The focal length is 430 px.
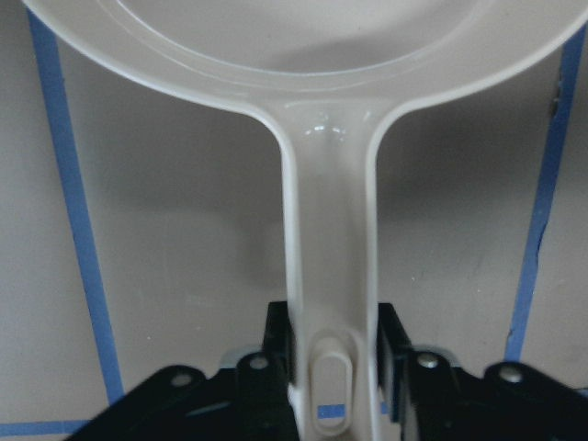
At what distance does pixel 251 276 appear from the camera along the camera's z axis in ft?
0.750

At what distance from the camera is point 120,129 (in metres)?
0.199

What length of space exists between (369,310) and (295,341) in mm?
27

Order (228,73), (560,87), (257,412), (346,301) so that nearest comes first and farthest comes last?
(257,412)
(346,301)
(228,73)
(560,87)

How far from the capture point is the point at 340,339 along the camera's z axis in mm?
152

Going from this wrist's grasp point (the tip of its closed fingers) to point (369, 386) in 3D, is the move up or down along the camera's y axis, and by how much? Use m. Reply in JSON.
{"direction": "down", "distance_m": 0.019}

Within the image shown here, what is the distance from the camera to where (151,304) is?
23.0cm

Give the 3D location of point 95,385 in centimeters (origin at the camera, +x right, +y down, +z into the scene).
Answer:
(-11.9, 9.5, 24.6)

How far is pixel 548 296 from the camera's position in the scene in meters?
0.245

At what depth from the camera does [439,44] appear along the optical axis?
7.30 inches

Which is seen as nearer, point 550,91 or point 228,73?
point 228,73

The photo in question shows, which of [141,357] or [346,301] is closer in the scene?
[346,301]

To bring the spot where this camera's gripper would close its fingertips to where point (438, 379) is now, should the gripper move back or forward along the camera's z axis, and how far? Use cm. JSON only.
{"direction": "back", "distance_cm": 5.8}

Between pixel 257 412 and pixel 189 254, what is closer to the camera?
pixel 257 412

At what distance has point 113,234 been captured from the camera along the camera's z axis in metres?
0.216

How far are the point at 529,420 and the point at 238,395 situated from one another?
0.065 metres

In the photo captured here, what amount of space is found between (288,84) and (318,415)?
135 mm

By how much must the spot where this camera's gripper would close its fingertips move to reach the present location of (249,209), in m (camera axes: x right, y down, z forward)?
(-0.038, -0.043, 0.057)

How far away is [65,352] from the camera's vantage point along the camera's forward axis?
0.777 feet

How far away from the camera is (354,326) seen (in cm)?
15.1

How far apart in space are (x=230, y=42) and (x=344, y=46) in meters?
0.050

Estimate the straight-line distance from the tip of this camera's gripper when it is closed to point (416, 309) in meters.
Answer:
0.099

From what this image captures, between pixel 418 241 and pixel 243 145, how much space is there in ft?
0.339

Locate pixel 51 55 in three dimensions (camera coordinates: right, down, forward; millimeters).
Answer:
(-109, -71, 186)

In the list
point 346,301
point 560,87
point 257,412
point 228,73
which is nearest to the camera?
point 257,412

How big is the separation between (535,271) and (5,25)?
28.4 centimetres

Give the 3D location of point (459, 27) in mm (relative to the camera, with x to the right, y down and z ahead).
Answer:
(67, -82, 183)
